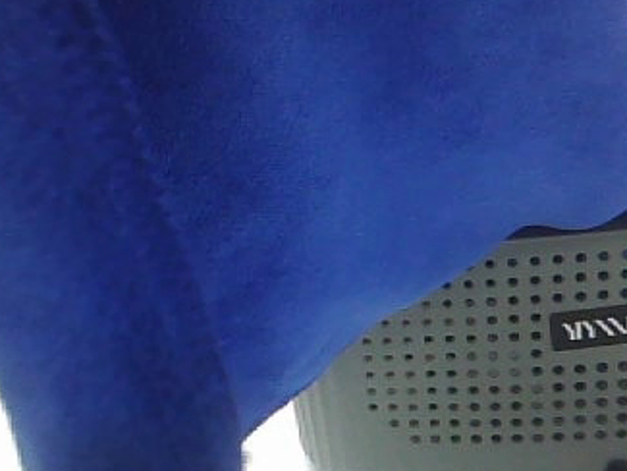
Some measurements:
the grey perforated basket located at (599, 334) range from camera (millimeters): 413
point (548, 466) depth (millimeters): 453
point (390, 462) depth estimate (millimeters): 459
